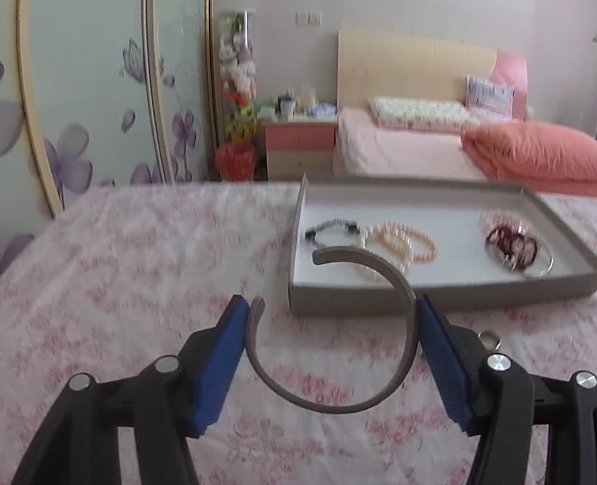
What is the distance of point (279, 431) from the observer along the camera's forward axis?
17.6cm

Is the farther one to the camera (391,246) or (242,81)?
(242,81)

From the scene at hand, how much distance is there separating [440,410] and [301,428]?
0.092 meters

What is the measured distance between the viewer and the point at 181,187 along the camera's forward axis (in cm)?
47.3

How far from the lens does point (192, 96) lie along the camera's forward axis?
68.95 inches

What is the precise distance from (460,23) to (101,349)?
8.393 feet

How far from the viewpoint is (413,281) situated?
283mm

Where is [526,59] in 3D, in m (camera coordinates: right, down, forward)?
(1.761, -1.426, 1.739)

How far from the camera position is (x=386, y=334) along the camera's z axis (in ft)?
0.778

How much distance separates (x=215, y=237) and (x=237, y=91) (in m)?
1.839

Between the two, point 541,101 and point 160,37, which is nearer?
point 160,37

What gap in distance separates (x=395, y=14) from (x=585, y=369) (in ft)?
7.565

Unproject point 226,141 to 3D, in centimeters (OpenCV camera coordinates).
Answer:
(-50.9, -69.1, 212.3)

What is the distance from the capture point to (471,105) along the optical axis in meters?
1.855

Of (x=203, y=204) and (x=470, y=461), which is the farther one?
(x=203, y=204)

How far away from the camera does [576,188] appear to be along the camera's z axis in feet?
3.237

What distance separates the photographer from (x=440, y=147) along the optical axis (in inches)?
58.34

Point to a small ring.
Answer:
[490,338]
